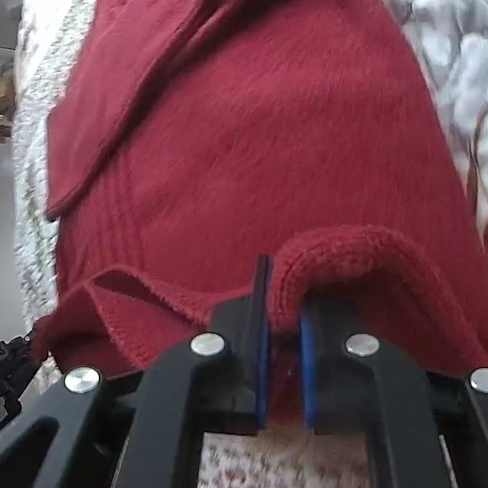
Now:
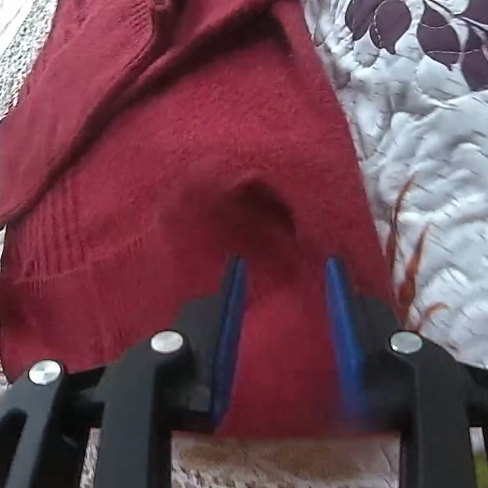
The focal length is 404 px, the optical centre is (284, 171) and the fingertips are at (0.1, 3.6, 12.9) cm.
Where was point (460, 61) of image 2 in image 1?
out of view
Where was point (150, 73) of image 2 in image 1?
[200, 35]
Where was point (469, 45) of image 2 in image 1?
out of view
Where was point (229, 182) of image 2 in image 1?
[291, 132]
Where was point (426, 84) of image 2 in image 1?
out of view
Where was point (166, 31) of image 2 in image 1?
out of view
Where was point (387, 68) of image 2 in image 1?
out of view
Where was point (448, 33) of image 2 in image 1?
out of view
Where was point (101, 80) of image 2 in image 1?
[149, 51]
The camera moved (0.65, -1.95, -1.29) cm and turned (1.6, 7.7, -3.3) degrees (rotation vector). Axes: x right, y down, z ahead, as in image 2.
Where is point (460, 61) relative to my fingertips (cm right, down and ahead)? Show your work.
In image 1: out of view, so can't triangulate
Depth by eye ≈ 13.3 cm
Right of the camera ≈ 6.4 cm
Down from the camera ≈ -4.0 cm
Offset = (right, down, depth) - fingertips = (6.4, -4.0, 13.3) - (0.1, 3.6, 12.9) = (6.3, -7.6, 0.4) cm
Is that point where the fingertips would close? no
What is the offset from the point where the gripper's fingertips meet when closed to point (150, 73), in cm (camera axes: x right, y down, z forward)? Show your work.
In image 1: (200, 35)
Lens distortion: large, but it has little effect on this depth
Corrected for the turn = (200, 35) rotated by (-1.6, -7.7, 3.3) degrees = (151, 36)
Parallax in y = 36 - 73 = -37 px
Pixels from centre = 36 - 171 = -135 px
Depth = (focal length * move down - pixels from centre * move ahead) / parallax = (404 * (-1.95) - (-135) * (-1.29)) / (-37) = (-787.8 - 174.15) / (-37) = -961.95 / (-37) = 26.0 cm
Right of the camera ≈ -9.2 cm
Down from the camera ≈ -6.7 cm
Offset = (right, down, depth) - fingertips = (-9.2, -6.7, 26.0) - (0.1, 3.6, 12.9) = (-9.3, -10.3, 13.1) cm
Is that point where the fingertips would close? no
